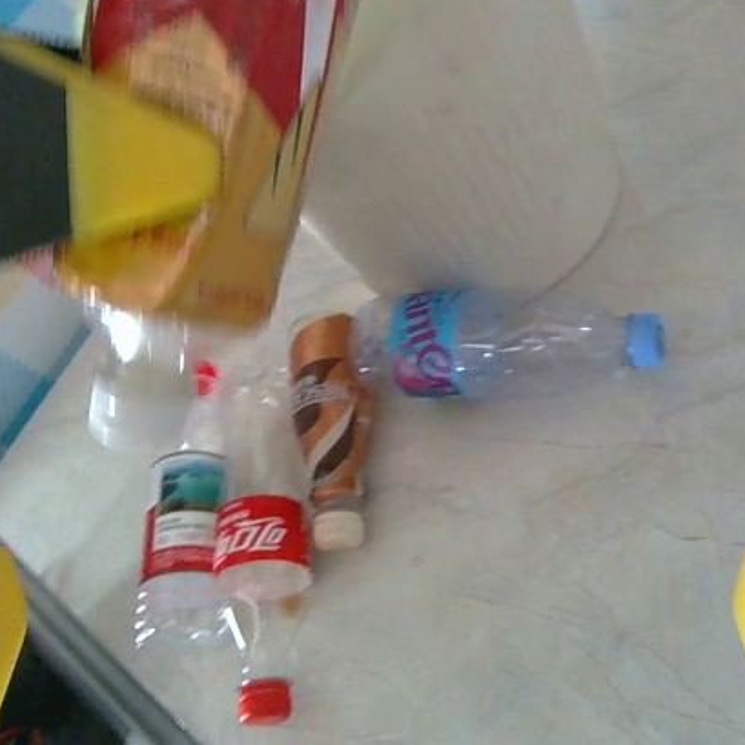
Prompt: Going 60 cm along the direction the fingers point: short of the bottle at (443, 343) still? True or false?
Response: False.

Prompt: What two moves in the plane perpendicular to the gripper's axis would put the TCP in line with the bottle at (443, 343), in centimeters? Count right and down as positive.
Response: (4.5, 14.1)

